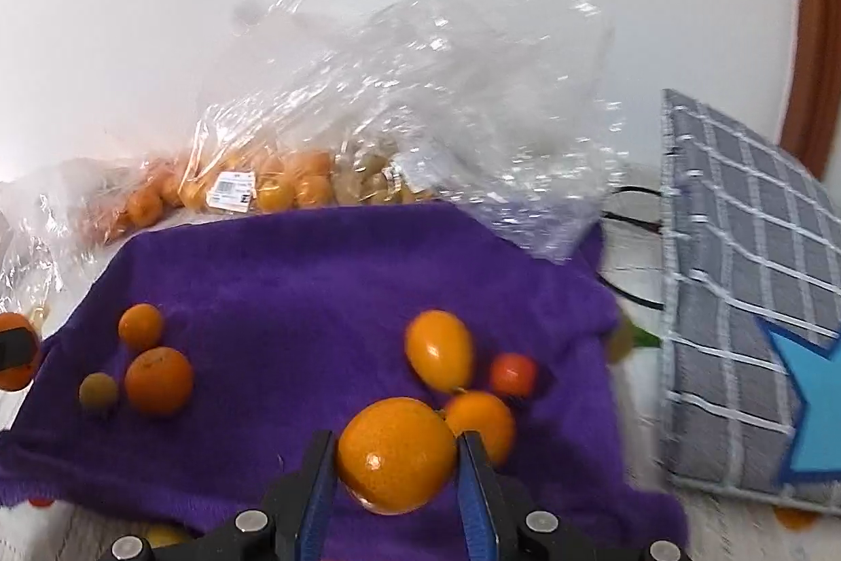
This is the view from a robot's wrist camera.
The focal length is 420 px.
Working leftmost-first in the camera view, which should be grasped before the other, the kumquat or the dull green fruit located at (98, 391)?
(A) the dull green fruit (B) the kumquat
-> A
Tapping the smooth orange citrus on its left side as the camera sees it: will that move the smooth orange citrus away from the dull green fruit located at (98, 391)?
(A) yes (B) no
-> A
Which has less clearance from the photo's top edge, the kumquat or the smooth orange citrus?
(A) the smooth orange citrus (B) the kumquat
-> B
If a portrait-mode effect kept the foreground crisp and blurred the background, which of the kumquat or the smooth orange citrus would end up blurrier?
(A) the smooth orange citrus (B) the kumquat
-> B
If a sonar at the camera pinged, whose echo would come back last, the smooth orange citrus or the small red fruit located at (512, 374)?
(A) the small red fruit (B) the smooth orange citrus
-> A
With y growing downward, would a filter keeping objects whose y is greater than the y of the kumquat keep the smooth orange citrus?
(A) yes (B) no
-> A
